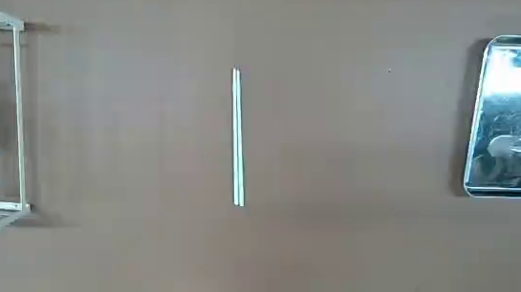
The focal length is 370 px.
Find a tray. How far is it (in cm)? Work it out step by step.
Location: (501, 115)
Endpoints: (500, 35), (500, 197)
Apparent size = 197 - 35 = 162 px
Actual size ≈ 26.6 cm
Distance from the camera = focal length · actual size / apparent size = 370 · 26.6 / 162 = 60.8 cm
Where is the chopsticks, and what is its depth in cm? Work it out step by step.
Location: (237, 138)
Endpoints: (237, 68), (239, 206)
Apparent size = √((239 - 237)² + (206 - 68)²) = 138 px
Actual size ≈ 23.2 cm
Distance from the camera = focal length · actual size / apparent size = 370 · 23.2 / 138 = 62.2 cm
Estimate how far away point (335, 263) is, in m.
0.673
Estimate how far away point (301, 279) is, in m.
0.679
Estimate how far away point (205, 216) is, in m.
0.653
